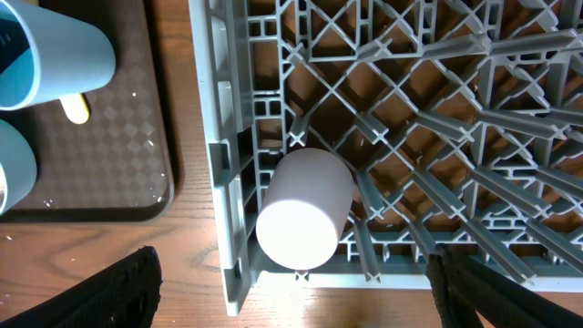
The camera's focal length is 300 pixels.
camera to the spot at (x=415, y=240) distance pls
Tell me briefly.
10.7 in.

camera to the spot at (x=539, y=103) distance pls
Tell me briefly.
9.7 in.

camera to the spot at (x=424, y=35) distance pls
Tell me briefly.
9.5 in.

